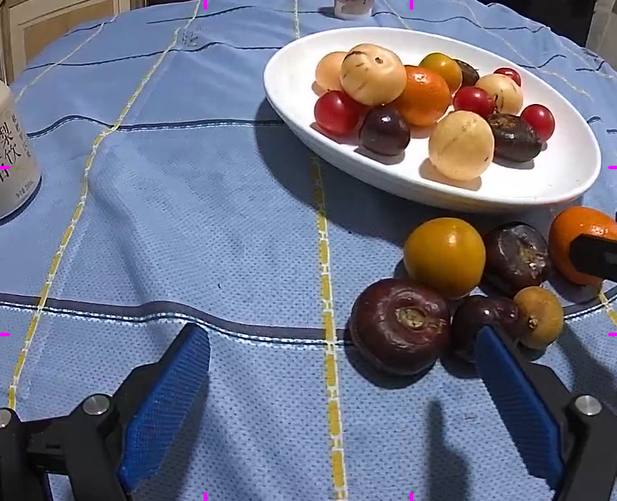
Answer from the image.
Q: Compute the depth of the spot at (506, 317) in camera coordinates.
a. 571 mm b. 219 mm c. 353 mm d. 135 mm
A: d
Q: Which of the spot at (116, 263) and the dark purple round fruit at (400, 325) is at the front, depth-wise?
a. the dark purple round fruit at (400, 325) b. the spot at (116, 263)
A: a
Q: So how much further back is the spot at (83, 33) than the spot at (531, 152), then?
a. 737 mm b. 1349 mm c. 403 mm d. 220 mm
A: d
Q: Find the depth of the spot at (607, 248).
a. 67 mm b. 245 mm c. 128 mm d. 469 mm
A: c
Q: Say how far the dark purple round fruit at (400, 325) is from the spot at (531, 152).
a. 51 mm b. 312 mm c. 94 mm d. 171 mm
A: d
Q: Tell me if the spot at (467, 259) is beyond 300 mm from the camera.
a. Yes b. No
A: b
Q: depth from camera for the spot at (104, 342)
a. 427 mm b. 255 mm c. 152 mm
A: c
